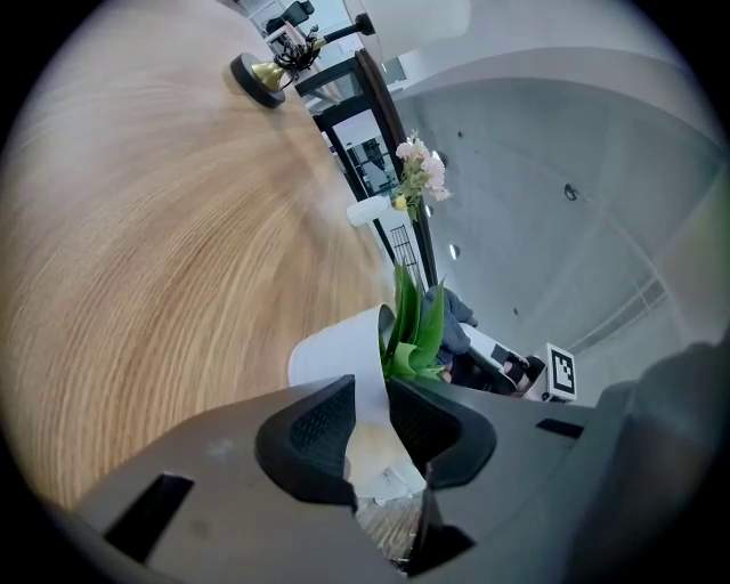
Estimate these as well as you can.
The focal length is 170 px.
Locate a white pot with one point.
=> (340,356)
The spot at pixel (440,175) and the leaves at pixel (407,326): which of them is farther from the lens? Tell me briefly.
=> The spot at pixel (440,175) is further away.
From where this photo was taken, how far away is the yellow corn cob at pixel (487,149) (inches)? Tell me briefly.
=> There isn't a yellow corn cob in this view.
